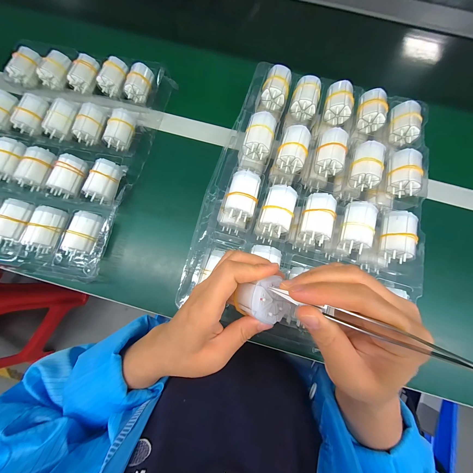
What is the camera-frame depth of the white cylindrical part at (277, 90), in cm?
32.2
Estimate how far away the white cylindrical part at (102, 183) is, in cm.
30.8
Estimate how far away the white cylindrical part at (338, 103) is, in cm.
31.8
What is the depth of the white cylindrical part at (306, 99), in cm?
31.6
